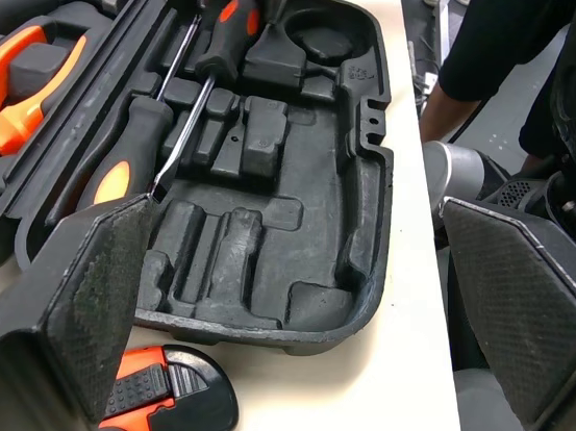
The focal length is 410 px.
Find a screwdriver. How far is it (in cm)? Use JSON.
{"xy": [125, 171], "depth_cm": 18.1}
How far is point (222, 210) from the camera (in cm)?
20.4
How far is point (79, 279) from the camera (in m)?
0.06
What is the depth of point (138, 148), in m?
0.19
